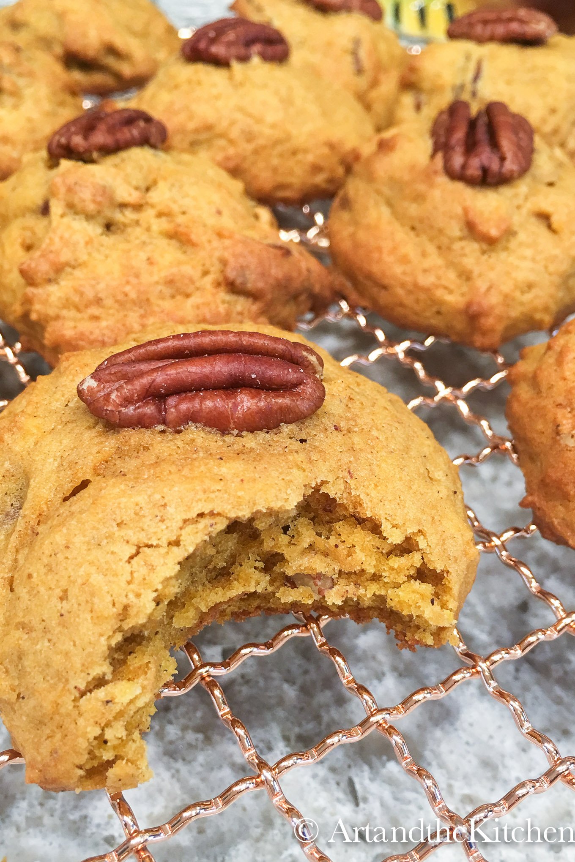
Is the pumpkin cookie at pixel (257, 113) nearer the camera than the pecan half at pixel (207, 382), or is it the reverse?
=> The pecan half.
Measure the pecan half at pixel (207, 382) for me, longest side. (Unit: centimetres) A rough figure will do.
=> ~4 cm.
